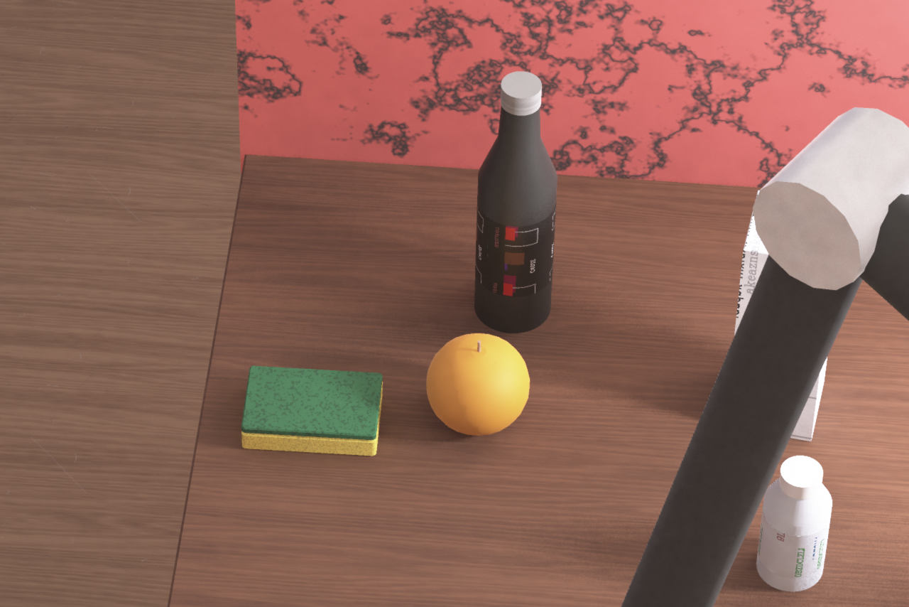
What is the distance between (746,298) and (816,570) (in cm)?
20.4

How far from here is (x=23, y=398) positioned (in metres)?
3.73

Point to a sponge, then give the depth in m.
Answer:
(312, 411), 2.698 m

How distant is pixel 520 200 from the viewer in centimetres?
269.4

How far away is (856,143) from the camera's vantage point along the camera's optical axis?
189.5 centimetres

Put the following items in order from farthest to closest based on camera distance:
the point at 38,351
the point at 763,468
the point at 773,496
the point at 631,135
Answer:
1. the point at 38,351
2. the point at 631,135
3. the point at 773,496
4. the point at 763,468

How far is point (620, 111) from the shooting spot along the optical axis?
2.93 metres

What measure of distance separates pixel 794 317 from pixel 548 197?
2.498 ft

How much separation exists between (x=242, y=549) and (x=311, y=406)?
0.435 ft

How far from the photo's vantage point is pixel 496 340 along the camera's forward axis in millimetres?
2693

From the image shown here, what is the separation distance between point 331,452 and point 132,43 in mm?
1513

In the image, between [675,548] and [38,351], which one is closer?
[675,548]

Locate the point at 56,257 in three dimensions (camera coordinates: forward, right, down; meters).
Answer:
(3.879, -0.429, -0.049)

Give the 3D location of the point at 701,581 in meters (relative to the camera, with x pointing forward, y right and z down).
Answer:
(2.165, 0.149, 0.167)

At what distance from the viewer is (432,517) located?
2658mm

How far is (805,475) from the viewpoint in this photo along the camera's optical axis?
255.5cm

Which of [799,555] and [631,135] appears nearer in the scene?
[799,555]

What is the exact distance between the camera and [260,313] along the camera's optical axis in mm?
2804
